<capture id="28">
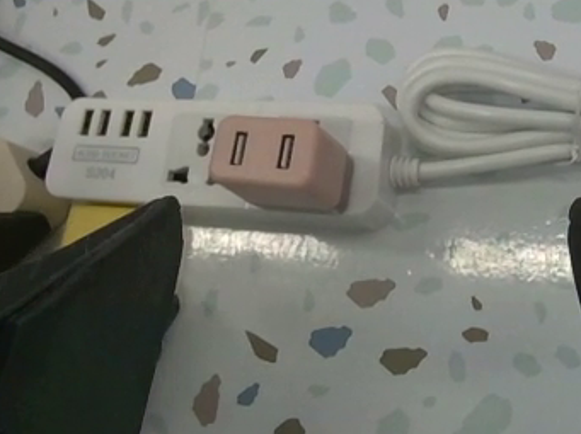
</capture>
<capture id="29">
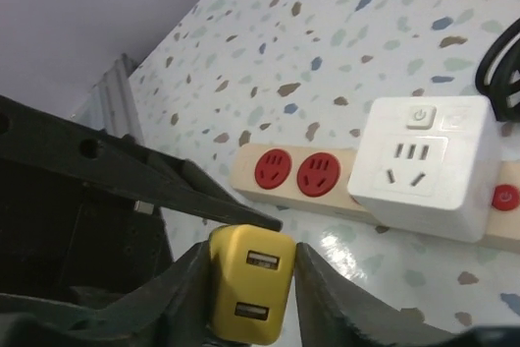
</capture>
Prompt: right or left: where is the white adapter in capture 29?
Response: right

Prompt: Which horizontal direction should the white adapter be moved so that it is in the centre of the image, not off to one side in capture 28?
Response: right

